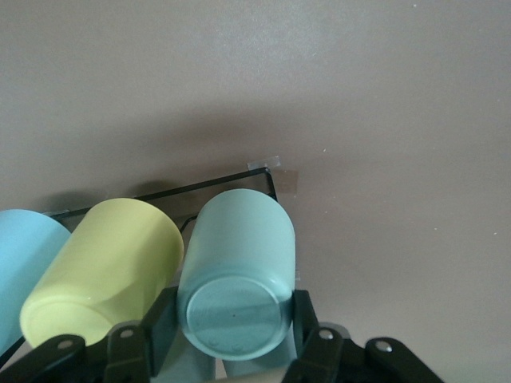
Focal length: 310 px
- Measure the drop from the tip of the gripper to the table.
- 5.8 inches
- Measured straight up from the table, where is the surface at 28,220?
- 3.1 inches
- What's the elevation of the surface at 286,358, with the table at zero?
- 5.9 inches
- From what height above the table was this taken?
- 11.1 inches
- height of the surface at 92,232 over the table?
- 4.3 inches
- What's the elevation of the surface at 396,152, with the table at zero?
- 0.0 inches
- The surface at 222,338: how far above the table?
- 6.8 inches
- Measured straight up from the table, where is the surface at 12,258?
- 4.3 inches
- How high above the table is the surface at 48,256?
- 3.7 inches
